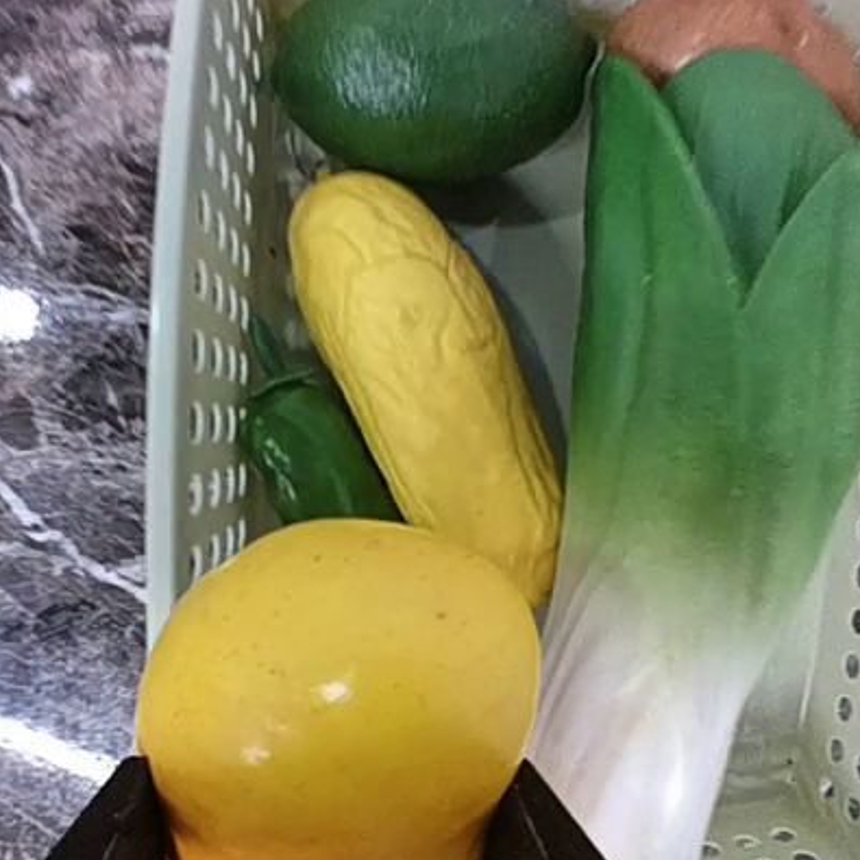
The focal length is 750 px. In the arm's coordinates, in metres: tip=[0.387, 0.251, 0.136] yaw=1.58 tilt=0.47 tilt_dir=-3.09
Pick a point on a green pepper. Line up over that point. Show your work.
Green pepper: pixel (303, 438)
Spot straight below the gripper: (326, 795)
Gap right in the image ≈ -0.008 m
Gap up in the image ≈ 0.049 m
Image right, in the arm's axes = (cos(yaw), sin(yaw)) = (cos(1.58), sin(1.58)) = (-0.009, 1.000)
Image up, in the arm's axes = (-sin(yaw), cos(yaw)) = (-1.000, -0.009)
Move = gap right * image right + gap up * image up = -0.008 * (-0.009, 1.000) + 0.049 * (-1.000, -0.009) = (-0.049, -0.008) m
Goal = tip + move = (0.387, 0.251) + (-0.049, -0.008) = (0.338, 0.243) m
Length of the move = sqrt((-0.049)^2 + (-0.008)^2) = 0.050 m
Lined up before the move (within 0.02 m)? 0.050 >= 0.02, so no
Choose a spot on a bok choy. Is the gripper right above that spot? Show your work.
Bok choy: pixel (752, 231)
Spot straight below the gripper: (326, 795)
Gap right in the image ≈ 0.094 m
Gap up in the image ≈ 0.094 m
Image right, in the arm's axes = (cos(yaw), sin(yaw)) = (cos(1.58), sin(1.58)) = (-0.009, 1.000)
Image up, in the arm's axes = (-sin(yaw), cos(yaw)) = (-1.000, -0.009)
Move = gap right * image right + gap up * image up = 0.094 * (-0.009, 1.000) + 0.094 * (-1.000, -0.009) = (-0.095, 0.093) m
Goal = tip + move = (0.387, 0.251) + (-0.095, 0.093) = (0.292, 0.344) m
Length of the move = sqrt((-0.095)^2 + 0.093^2) = 0.133 m
Lined up (within 0.02 m)? 0.133 >= 0.02, so no
